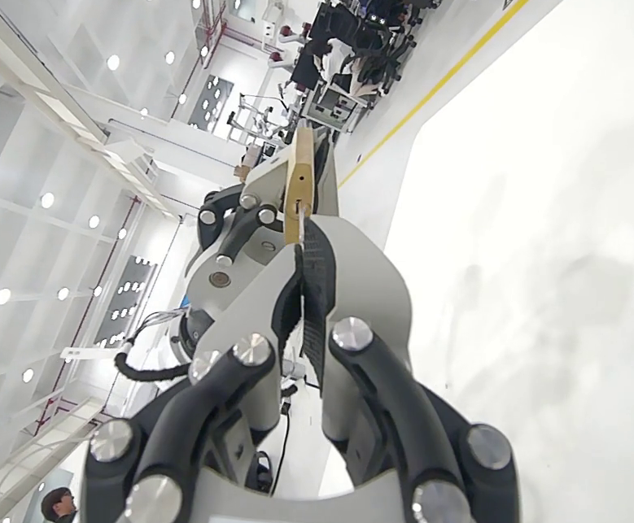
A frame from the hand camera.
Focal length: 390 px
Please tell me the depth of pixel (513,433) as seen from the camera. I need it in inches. 9.7
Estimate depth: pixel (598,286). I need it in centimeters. 22.0
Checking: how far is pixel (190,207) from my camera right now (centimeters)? 601.0
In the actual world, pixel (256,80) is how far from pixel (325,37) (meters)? 2.000
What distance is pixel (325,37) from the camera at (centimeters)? 415.3
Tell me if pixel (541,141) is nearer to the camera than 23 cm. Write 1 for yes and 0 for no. 0
